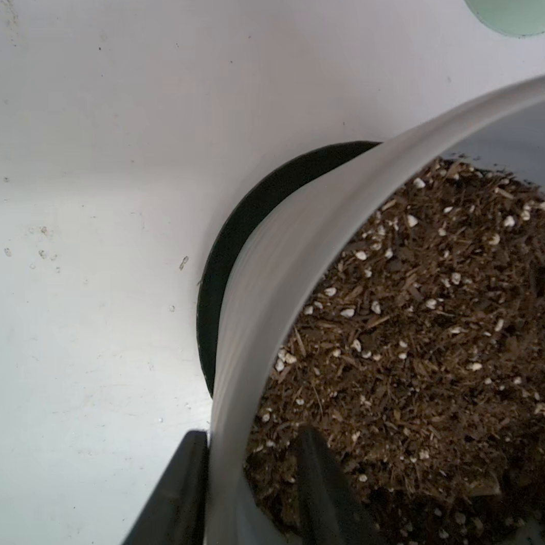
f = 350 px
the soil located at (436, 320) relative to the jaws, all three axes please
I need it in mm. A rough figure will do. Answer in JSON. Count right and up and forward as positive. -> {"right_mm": 73, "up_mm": 1, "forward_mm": 50}
